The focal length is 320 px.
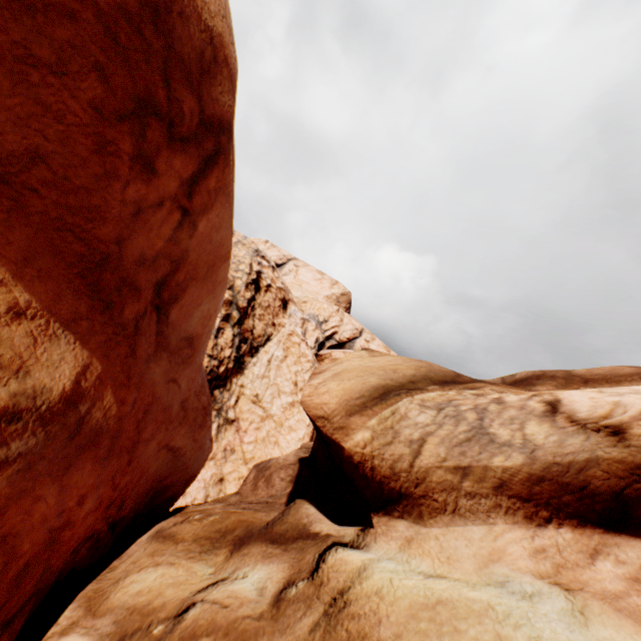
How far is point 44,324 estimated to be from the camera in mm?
3002

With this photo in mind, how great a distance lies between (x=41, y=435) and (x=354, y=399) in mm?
3354

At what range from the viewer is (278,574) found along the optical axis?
3715 mm

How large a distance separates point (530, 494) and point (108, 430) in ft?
15.9

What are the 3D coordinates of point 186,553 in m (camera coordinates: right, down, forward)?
(-1.80, 3.14, 4.32)

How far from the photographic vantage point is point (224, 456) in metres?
24.6

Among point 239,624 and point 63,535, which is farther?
point 63,535

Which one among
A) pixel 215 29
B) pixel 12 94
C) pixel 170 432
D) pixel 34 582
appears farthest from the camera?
pixel 170 432

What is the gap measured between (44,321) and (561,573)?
210 inches

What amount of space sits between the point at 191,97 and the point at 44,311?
2993 millimetres

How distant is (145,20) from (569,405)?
5.84 m

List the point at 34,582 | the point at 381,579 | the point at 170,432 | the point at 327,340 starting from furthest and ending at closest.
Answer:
the point at 327,340
the point at 170,432
the point at 34,582
the point at 381,579

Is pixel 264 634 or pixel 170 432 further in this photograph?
pixel 170 432

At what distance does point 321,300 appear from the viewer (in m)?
41.6

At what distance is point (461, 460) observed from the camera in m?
3.63

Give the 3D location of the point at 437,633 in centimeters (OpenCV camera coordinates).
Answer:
(91, 243, 249)

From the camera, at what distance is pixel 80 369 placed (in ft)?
11.1

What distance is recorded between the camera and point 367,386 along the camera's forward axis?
464 centimetres

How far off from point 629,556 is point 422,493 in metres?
1.81

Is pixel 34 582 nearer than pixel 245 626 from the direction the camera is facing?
No

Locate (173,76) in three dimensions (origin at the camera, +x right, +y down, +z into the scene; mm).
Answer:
(-1654, -2749, 3613)

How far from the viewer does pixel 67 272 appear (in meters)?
3.26

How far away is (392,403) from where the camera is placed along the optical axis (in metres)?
4.25
